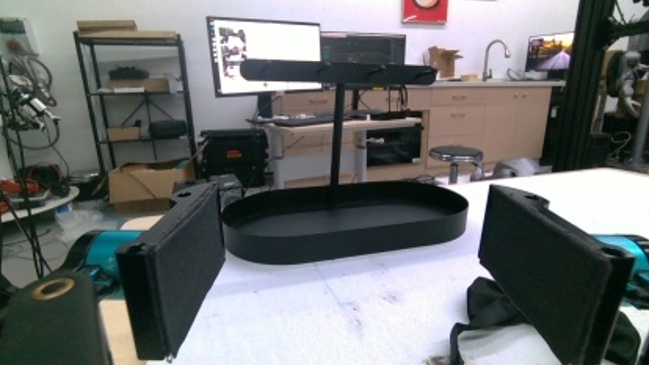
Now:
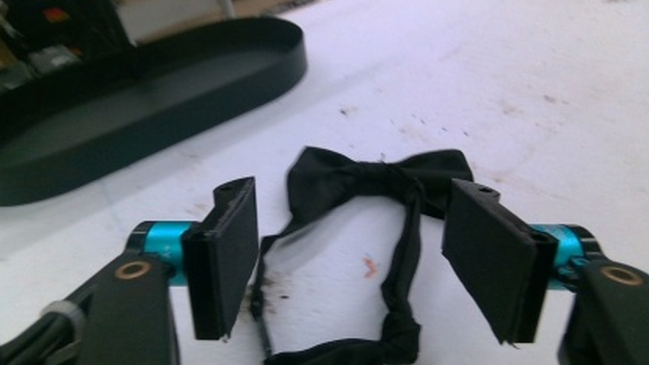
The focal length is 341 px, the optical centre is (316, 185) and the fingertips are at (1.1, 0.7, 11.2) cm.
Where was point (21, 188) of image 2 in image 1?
[260, 252]
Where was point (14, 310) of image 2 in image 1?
[267, 323]
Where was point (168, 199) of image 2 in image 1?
[367, 287]
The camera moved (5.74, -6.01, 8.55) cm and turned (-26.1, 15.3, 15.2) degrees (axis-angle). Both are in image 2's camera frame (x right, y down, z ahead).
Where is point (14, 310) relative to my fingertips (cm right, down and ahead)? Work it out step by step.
Same point in image 1: (267, 323)
Lens distortion: small
With the camera's turn undone = (267, 323) rotated by (26.1, -15.3, -15.2) degrees = (194, 185)
Parallax in x = 194 - 14 = 180 px
Pixels from centre = 194 - 316 = -122 px
Depth = (focal length * move right - pixels from centre * move ahead) / parallax = (341 * 5.74 - (-122) * 8.55) / 180 = (1957.34 - (-1043.1)) / 180 = 3000.44 / 180 = 16.7 cm
Right of the camera: about -15.0 cm
Down from the camera: about 6.2 cm
Offset = (right, down, depth) - fingertips = (-15.0, 6.2, 16.7) - (1.1, 0.7, 11.2) = (-16.1, 5.5, 5.5) cm
Between the fingers? no
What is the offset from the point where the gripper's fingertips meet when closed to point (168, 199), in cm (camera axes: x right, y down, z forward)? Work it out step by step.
Same point in image 1: (367, 287)
Lens distortion: small
With the camera's turn undone = (367, 287) rotated by (26.1, -15.3, -15.2) degrees = (278, 125)
Parallax in x = 278 - 168 = 110 px
Pixels from centre = 278 - 316 = -38 px
Depth = (focal length * move right - pixels from centre * move ahead) / parallax = (341 * 5.74 - (-38) * 8.55) / 110 = (1957.34 - (-324.9)) / 110 = 2282.24 / 110 = 20.7 cm
Right of the camera = (x - centre x) * depth / focal length = (168 - 316) * 20.7 / 341 = -9.0 cm
Down from the camera = (y - centre y) * depth / focal length = (199 - 185) * 20.7 / 341 = 0.8 cm
Offset = (right, down, depth) - fingertips = (-9.0, 0.8, 20.7) - (1.1, 0.7, 11.2) = (-10.1, 0.1, 9.5) cm
Between the fingers? no
